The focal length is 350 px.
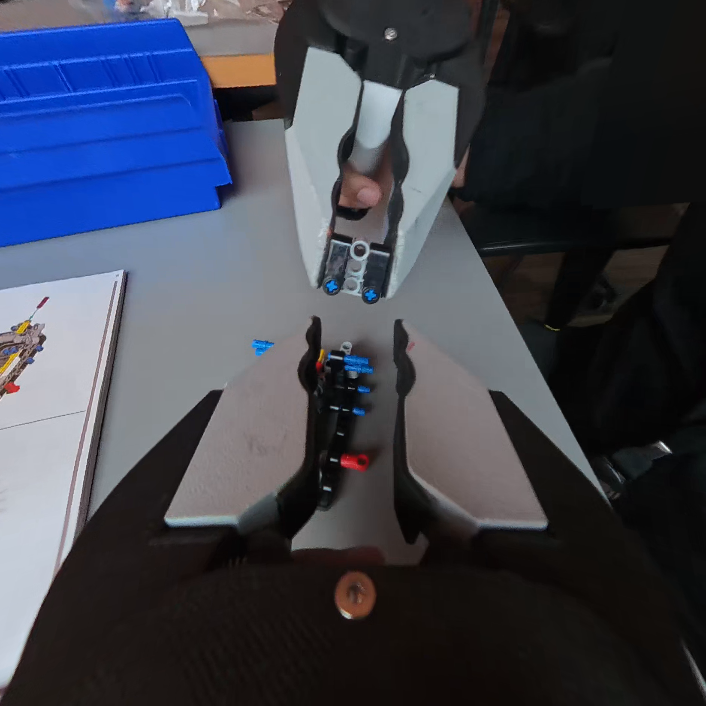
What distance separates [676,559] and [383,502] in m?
0.160

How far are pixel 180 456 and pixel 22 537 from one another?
184 mm

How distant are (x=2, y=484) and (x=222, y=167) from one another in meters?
0.280

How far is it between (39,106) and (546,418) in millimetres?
590

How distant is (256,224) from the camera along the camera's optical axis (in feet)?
1.097

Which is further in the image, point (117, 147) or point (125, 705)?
point (117, 147)

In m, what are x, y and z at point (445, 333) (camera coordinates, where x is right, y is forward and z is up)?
(0.069, 0.257, 0.015)

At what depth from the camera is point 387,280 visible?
13.9cm

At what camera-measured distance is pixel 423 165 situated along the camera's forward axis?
0.473 feet

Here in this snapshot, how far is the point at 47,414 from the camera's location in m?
0.220

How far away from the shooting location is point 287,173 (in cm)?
38.7

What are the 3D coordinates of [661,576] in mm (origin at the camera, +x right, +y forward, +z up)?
(171, 188, -124)

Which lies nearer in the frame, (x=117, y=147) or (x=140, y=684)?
(x=140, y=684)

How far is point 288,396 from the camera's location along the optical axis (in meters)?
0.092

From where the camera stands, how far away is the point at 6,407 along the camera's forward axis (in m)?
0.223

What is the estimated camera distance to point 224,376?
0.239m

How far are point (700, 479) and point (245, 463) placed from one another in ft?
0.769

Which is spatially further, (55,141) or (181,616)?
(55,141)

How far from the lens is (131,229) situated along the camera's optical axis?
334mm

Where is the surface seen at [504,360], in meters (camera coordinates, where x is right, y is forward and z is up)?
(0.108, 0.242, -0.006)

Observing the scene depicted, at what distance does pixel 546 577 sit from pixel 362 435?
0.528 ft
